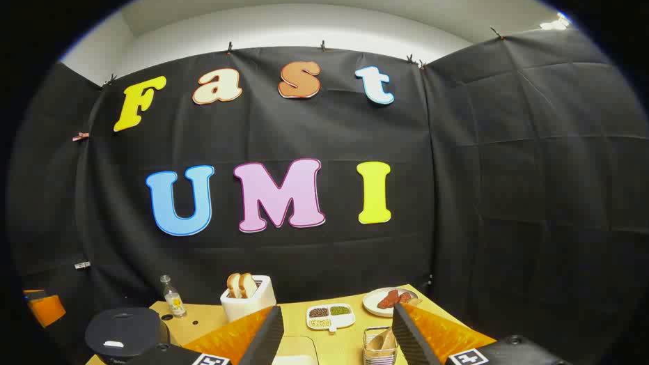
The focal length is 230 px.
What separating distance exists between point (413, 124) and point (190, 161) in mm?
1130

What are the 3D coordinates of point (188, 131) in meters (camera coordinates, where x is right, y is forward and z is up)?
(-0.613, 0.856, 0.283)

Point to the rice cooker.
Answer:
(123, 334)

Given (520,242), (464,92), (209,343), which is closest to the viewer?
(209,343)

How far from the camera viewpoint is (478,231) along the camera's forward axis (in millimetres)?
840

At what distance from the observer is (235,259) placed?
82.1 cm

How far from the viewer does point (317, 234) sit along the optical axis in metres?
0.916

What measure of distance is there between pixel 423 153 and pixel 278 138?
0.743m

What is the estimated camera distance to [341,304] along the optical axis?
2.283ft

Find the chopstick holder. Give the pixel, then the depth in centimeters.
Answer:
(379, 355), 32.1 centimeters

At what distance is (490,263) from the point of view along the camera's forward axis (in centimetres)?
73.8

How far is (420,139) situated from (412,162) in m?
0.173

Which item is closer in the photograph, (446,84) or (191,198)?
(191,198)

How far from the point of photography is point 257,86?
3.135ft

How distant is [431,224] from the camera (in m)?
1.060

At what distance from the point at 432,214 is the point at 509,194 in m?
0.443

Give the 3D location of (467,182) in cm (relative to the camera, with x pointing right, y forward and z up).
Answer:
(69.5, 93.3, 1.9)

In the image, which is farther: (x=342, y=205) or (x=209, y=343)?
(x=342, y=205)

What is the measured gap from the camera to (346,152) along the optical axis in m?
1.006
